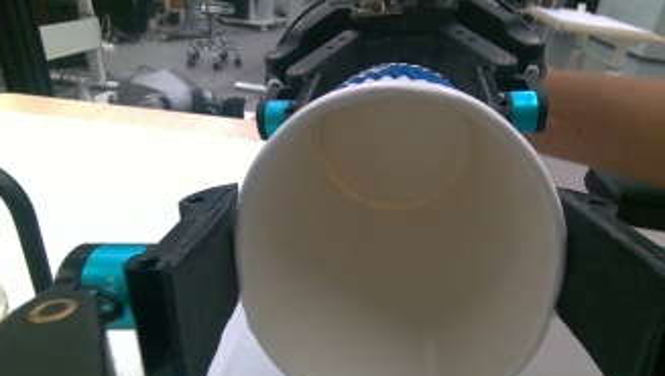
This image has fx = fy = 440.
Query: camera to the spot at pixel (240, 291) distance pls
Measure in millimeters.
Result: 96 millimeters.
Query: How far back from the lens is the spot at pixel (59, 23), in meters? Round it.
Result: 2.24 meters.
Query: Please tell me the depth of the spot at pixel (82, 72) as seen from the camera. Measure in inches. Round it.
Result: 108 inches.
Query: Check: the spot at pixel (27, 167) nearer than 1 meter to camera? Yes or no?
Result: Yes.
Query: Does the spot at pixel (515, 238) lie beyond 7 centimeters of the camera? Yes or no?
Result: Yes.
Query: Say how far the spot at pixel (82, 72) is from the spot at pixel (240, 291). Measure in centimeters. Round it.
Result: 311 centimeters.
